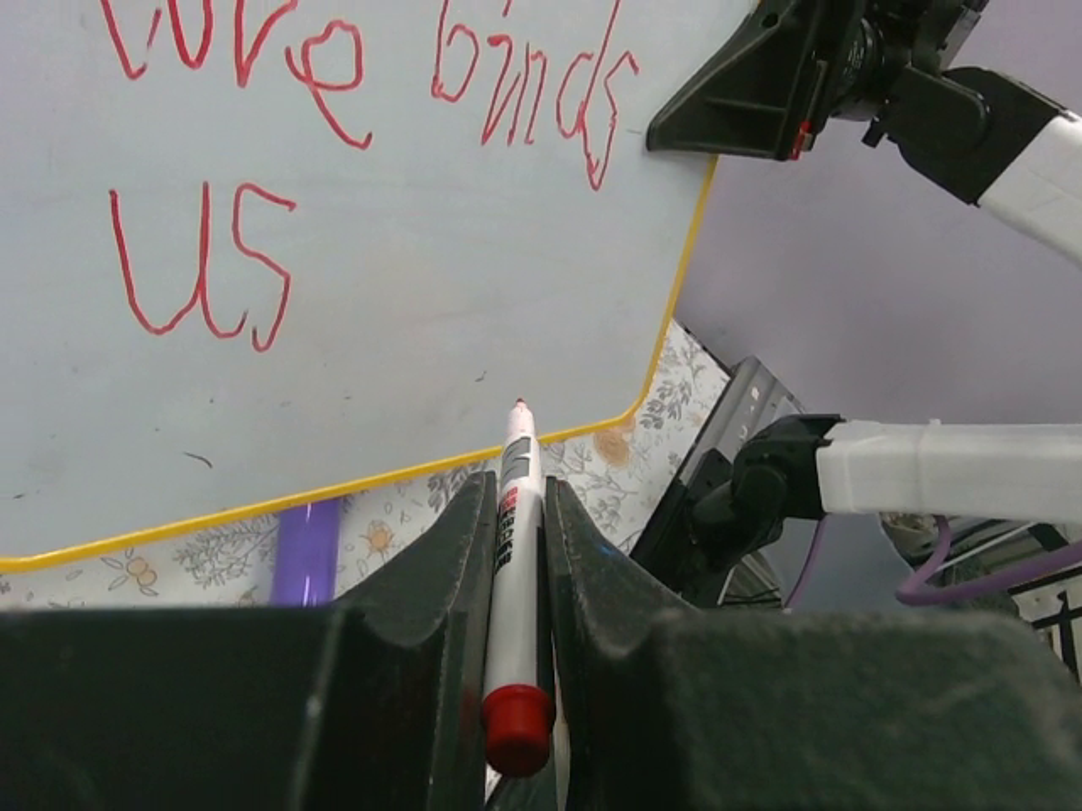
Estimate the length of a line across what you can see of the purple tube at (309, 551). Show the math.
Actual size ≈ 3.2 cm
Edges: (278, 549), (337, 554)
Size in the image = sqrt((337 - 278)^2 + (554 - 549)^2) = 59 px
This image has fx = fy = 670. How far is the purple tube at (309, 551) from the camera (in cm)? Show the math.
Depth = focal length * actual size / size in the image = 670 * 3.2 / 59 = 36.3 cm
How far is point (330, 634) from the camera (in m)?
0.036
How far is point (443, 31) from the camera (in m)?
0.233
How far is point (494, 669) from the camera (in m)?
0.094
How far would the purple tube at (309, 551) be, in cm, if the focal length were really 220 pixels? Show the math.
Depth = focal length * actual size / size in the image = 220 * 3.2 / 59 = 11.9 cm
